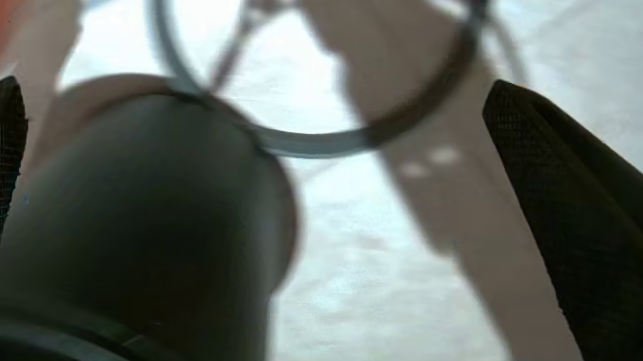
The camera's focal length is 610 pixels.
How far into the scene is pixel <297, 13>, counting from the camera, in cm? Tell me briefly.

I'd say 48.7 cm.

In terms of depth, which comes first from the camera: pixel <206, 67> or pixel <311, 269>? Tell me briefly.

Pixel <206, 67>.

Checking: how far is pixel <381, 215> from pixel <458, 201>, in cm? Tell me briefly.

Looks like 6.6 cm.

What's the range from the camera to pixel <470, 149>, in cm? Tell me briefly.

54.2 cm, roughly.

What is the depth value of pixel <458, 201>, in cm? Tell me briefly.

It's 56.6 cm away.

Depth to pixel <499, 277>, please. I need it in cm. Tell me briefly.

Maybe 60.1 cm.

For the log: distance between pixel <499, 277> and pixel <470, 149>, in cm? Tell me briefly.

They're about 13.3 cm apart.

